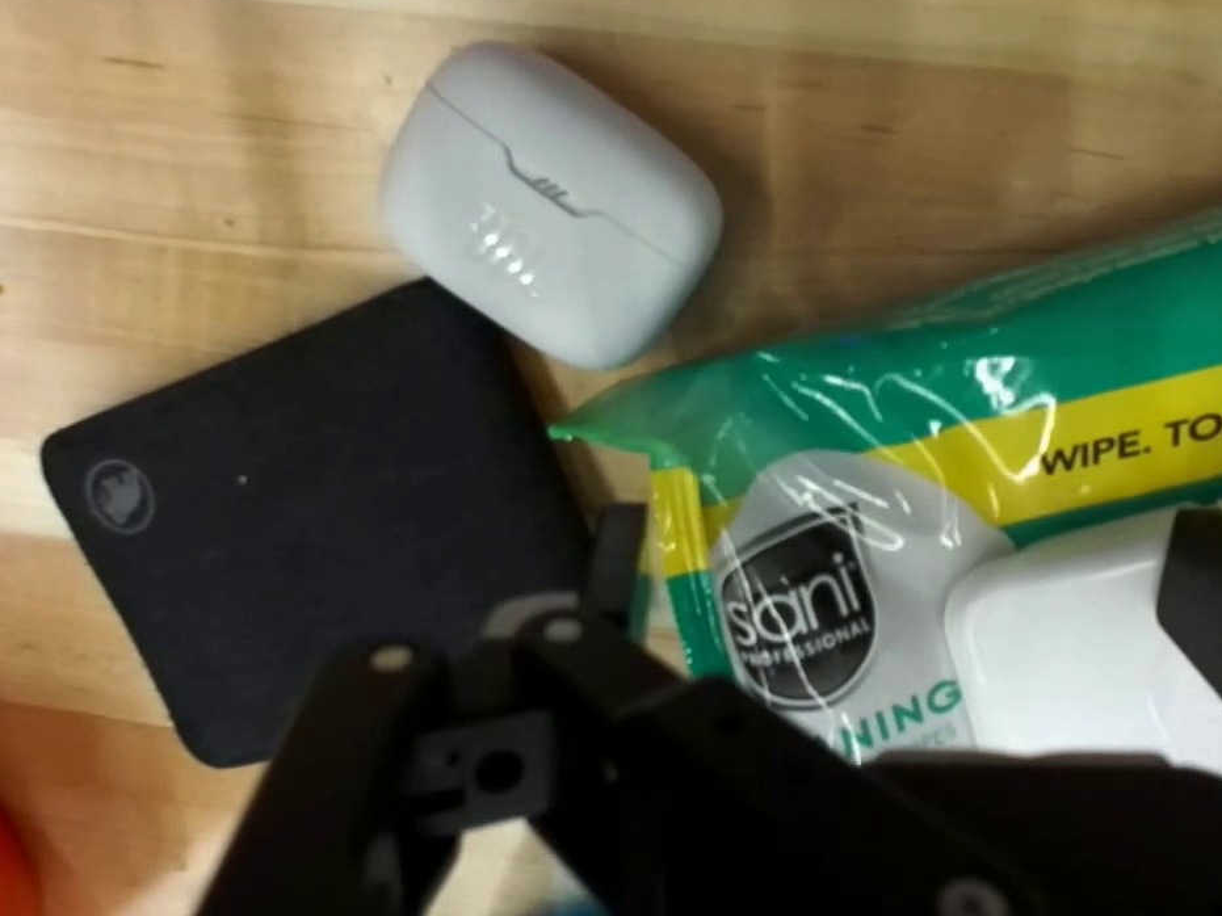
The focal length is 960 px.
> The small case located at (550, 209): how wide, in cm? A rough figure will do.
Approximately 6cm
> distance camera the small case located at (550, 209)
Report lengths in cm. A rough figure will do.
Approximately 18cm
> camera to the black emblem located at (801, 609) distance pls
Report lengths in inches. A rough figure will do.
Approximately 6in
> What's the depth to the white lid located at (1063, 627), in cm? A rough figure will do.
Approximately 16cm
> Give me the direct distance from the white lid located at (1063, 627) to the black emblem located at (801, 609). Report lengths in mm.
Approximately 43mm
